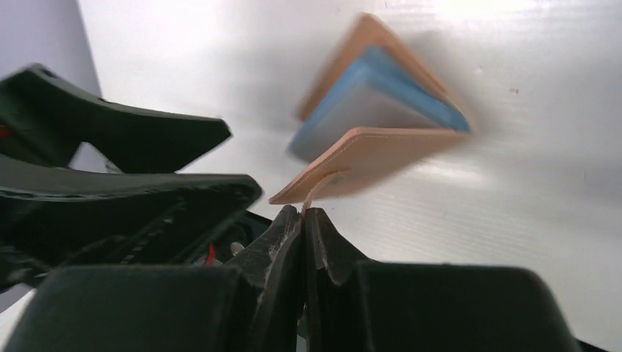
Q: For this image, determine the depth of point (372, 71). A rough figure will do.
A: The camera is 15 cm from point (372, 71).
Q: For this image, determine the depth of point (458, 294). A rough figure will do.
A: The camera is 3 cm from point (458, 294).
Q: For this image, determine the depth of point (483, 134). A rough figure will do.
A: The camera is 19 cm from point (483, 134).
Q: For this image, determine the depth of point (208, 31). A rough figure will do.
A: The camera is 30 cm from point (208, 31).
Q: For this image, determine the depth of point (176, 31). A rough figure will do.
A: The camera is 34 cm from point (176, 31).
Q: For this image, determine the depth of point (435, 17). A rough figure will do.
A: The camera is 18 cm from point (435, 17).
